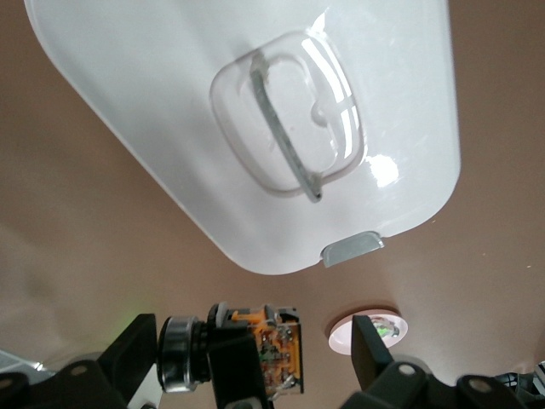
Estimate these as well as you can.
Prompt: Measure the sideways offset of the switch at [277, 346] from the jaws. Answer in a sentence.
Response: The left/right displacement of the switch at [277, 346] relative to the tool tip is 0.4 in right.

